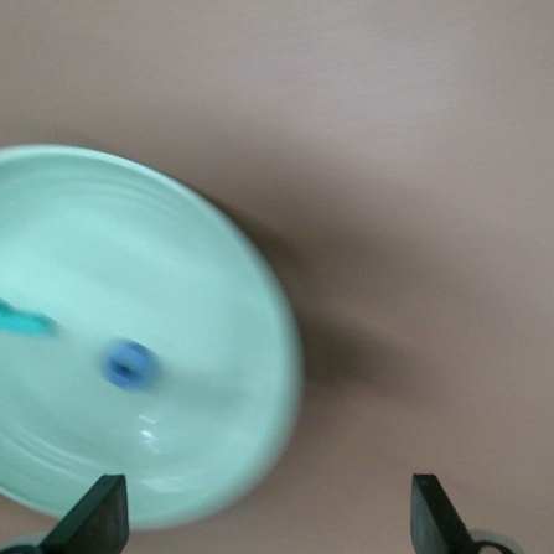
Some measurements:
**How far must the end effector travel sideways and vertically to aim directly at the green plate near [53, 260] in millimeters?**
Left 109 mm; up 76 mm

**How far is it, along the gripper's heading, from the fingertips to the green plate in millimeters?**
73 mm

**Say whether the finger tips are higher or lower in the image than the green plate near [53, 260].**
Lower

